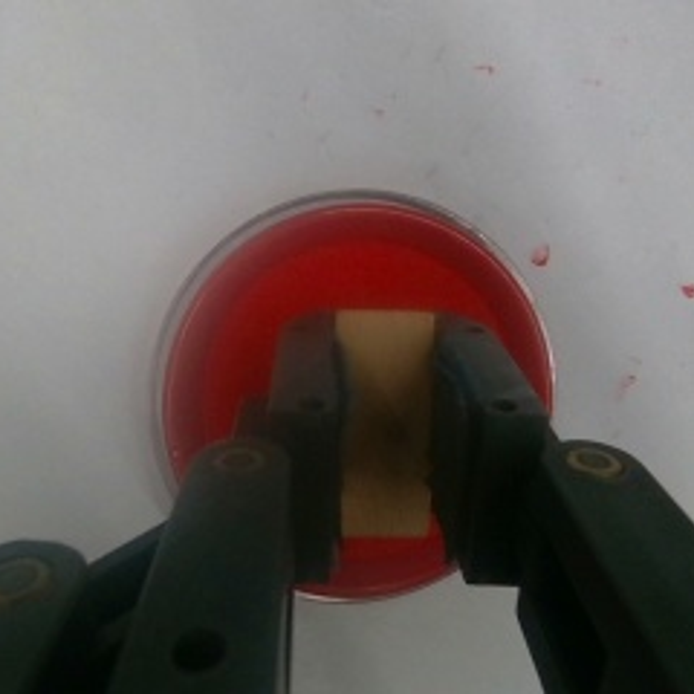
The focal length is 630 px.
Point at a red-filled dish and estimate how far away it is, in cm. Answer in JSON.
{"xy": [235, 316], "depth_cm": 11.8}
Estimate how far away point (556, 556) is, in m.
0.068
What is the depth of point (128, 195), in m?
0.124
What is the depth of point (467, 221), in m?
0.138
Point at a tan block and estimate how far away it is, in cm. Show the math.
Position in the image: (386, 420)
Edge pixels: (384, 310), (384, 539)
Span in the image = 539 - 310 = 229 px
True span ≈ 3.6 cm
Depth = focal length × true span / span in the image = 630 × 3.6 / 229 = 9.9 cm
